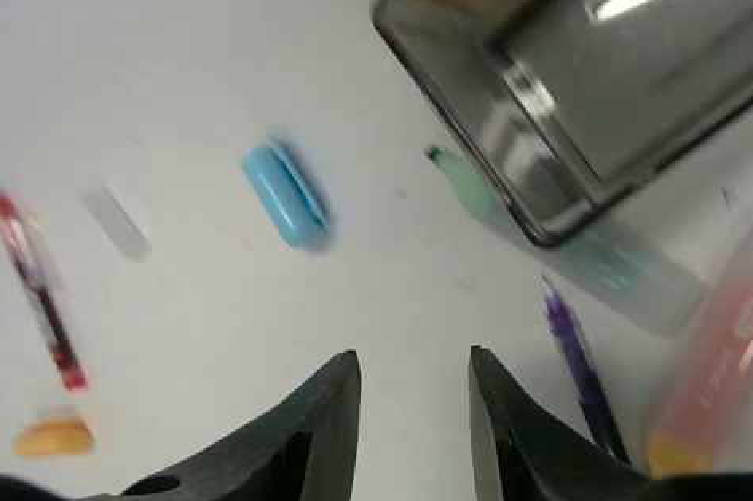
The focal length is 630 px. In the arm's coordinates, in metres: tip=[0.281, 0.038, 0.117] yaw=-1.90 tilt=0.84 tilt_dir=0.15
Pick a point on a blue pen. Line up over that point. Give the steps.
Blue pen: at (565, 327)
Going straight down, the gripper lands at: (536, 299)
Error right in the image ≈ 0.011 m
Error up in the image ≈ -0.009 m
Image right, in the arm's axes = (cos(yaw), sin(yaw)) = (cos(-1.90), sin(-1.90)) = (-0.323, -0.946)
Image up, in the arm's axes = (-sin(yaw), cos(yaw)) = (0.946, -0.323)
Move = error right × image right + error up × image up = 0.011 × (-0.323, -0.946) + (-0.009) × (0.946, -0.323) = (-0.012, -0.007) m
Target = tip + move = (0.281, 0.038) + (-0.012, -0.007) = (0.269, 0.031) m
Distance to move = √((-0.012)² + (-0.007)²) = 0.014 m
Lined up already (within 0.02 m)? 0.014 < 0.02, so yes
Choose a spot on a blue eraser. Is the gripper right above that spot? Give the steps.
Blue eraser: at (292, 205)
Going straight down, the gripper lands at: (536, 299)
Error right in the image ≈ -0.091 m
Error up in the image ≈ 0.034 m
Image right, in the arm's axes = (cos(yaw), sin(yaw)) = (cos(-1.90), sin(-1.90)) = (-0.323, -0.946)
Image up, in the arm's axes = (-sin(yaw), cos(yaw)) = (0.946, -0.323)
Move = error right × image right + error up × image up = -0.091 × (-0.323, -0.946) + 0.034 × (0.946, -0.323) = (0.062, 0.075) m
Target = tip + move = (0.281, 0.038) + (0.062, 0.075) = (0.343, 0.113) m
Distance to move = √(0.062² + 0.075²) = 0.097 m
Lined up (within 0.02 m)? 0.097 ≥ 0.02, so no
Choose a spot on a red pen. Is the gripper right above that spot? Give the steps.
Red pen: at (5, 213)
Going straight down, the gripper lands at: (536, 299)
Error right in the image ≈ -0.311 m
Error up in the image ≈ 0.030 m
Image right, in the arm's axes = (cos(yaw), sin(yaw)) = (cos(-1.90), sin(-1.90)) = (-0.323, -0.946)
Image up, in the arm's axes = (-sin(yaw), cos(yaw)) = (0.946, -0.323)
Move = error right × image right + error up × image up = -0.311 × (-0.323, -0.946) + 0.030 × (0.946, -0.323) = (0.129, 0.285) m
Target = tip + move = (0.281, 0.038) + (0.129, 0.285) = (0.410, 0.323) m
Distance to move = √(0.129² + 0.285²) = 0.313 m
Lined up (within 0.02 m)? 0.313 ≥ 0.02, so no
